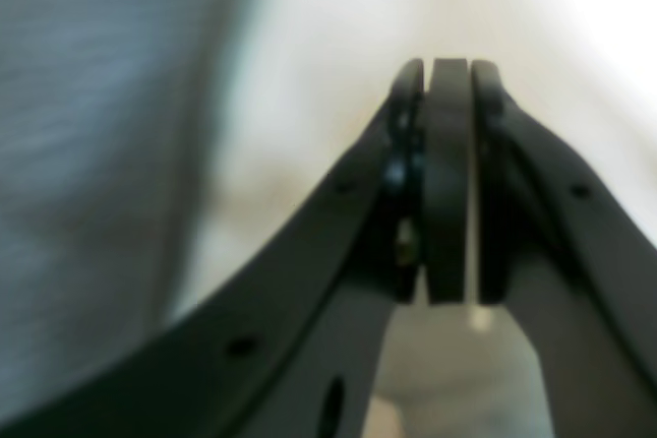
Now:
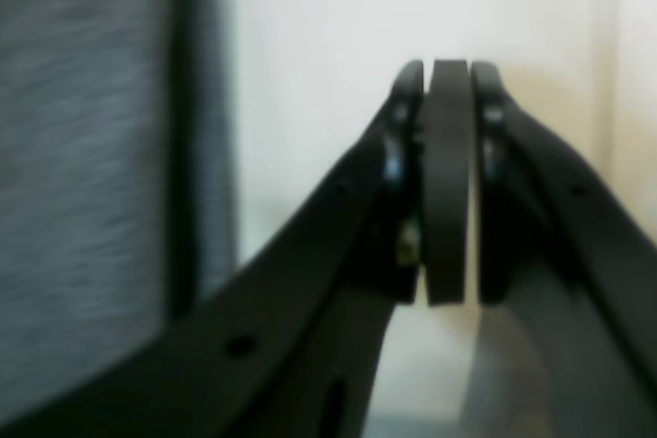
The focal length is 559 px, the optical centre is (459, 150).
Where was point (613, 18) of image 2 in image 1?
out of view
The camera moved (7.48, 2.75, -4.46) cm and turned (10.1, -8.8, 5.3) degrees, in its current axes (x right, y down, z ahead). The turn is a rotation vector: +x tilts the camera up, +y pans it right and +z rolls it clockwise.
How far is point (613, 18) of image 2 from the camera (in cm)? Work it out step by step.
Same point in image 1: out of view, so can't triangulate
Depth ~ 17.3 cm
